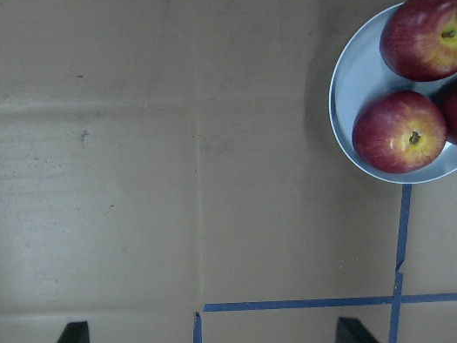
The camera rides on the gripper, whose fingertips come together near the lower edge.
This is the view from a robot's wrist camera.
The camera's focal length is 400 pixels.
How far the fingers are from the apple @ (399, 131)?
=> About 11.7 inches.
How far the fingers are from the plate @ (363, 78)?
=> About 14.0 inches.
